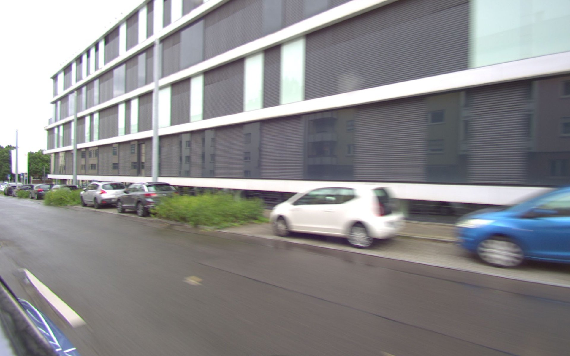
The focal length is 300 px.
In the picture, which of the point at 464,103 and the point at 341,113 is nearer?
the point at 464,103

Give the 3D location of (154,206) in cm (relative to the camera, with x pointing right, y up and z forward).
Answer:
(-519, -117, 1219)

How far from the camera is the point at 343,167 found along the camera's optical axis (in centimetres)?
1241

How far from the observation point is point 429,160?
10.3m

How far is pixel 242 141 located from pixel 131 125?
14803mm

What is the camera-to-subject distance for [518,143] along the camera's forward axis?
871cm

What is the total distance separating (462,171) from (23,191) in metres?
40.1

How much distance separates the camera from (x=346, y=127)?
1236 centimetres

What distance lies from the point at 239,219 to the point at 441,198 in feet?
22.8

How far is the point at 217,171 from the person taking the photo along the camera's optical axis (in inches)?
710

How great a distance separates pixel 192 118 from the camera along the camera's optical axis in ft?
65.1

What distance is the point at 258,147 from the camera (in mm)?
15766

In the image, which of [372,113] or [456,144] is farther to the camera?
[372,113]

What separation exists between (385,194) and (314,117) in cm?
714

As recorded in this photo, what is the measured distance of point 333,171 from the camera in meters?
12.8

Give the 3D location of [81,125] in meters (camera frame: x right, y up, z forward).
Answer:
(-23.83, 5.97, 35.38)

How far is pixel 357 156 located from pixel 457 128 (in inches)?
142

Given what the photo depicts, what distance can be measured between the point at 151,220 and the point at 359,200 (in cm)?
933

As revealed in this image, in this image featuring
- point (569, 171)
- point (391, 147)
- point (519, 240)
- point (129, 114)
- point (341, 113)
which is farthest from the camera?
point (129, 114)

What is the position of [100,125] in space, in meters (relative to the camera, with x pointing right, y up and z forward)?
(-18.85, 5.26, 31.06)

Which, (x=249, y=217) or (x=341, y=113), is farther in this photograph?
(x=341, y=113)

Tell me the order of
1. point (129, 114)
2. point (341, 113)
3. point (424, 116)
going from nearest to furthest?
point (424, 116) → point (341, 113) → point (129, 114)

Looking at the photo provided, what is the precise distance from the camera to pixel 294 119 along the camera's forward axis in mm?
14160
